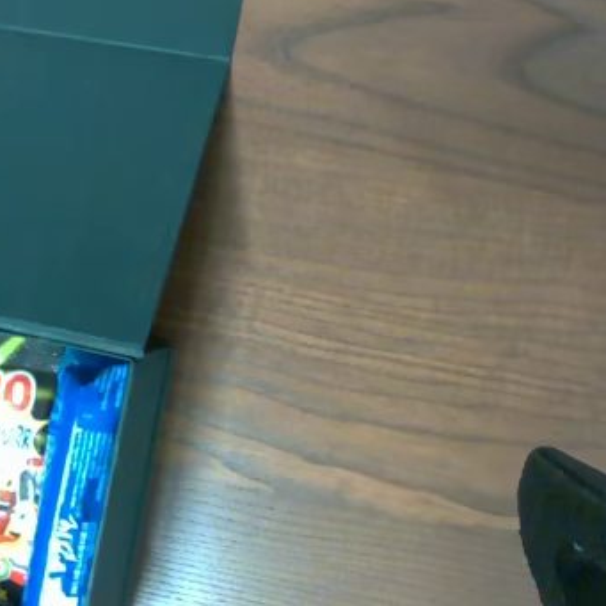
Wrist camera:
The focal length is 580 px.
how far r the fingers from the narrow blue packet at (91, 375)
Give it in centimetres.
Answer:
20.9 cm
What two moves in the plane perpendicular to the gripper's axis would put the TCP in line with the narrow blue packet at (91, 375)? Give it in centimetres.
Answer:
left 7.2 cm, then down 9.3 cm
